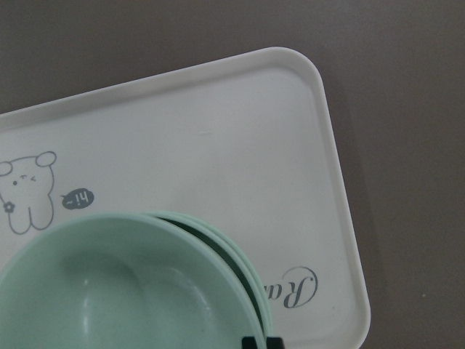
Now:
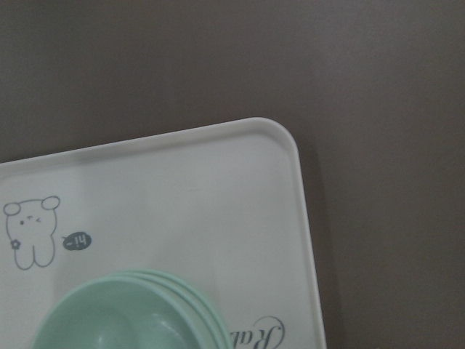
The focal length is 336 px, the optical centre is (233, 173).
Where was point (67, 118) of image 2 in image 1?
[60, 64]
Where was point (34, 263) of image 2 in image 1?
[31, 226]
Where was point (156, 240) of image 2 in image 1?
[167, 191]
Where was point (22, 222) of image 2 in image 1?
[15, 183]
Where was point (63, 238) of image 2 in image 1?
[62, 196]
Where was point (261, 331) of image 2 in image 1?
[291, 283]
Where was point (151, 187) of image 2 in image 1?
[158, 133]
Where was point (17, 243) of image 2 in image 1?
[11, 206]
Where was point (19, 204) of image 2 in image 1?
[11, 163]
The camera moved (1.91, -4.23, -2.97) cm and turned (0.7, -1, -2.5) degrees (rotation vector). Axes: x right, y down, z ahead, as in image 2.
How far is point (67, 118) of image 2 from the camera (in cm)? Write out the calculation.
Same point in image 1: (60, 64)
Lens distortion: small
With the camera's turn undone = (60, 64) rotated by (-0.7, 1, 2.5) degrees = (73, 62)
Parallax in y = 62 - 118 = -56 px
Pixels from centre = 62 - 173 = -111 px
Depth = (focal length · move down - pixels from centre · move ahead) / parallax = (336 · (-4.23) - (-111) · (-2.97)) / (-56) = (-1421.28 - 329.67) / (-56) = -1750.95 / (-56) = 31.3 cm
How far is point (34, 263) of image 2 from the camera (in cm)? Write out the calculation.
Same point in image 1: (31, 226)
Lens distortion: small
With the camera's turn undone = (31, 226) rotated by (-0.7, 1, 2.5) degrees = (36, 221)
Parallax in y = 221 - 263 = -42 px
Pixels from centre = 221 - 173 = 48 px
Depth = (focal length · move down - pixels from centre · move ahead) / parallax = (336 · (-4.23) - 48 · (-2.97)) / (-42) = (-1421.28 - (-142.56)) / (-42) = -1278.72 / (-42) = 30.4 cm
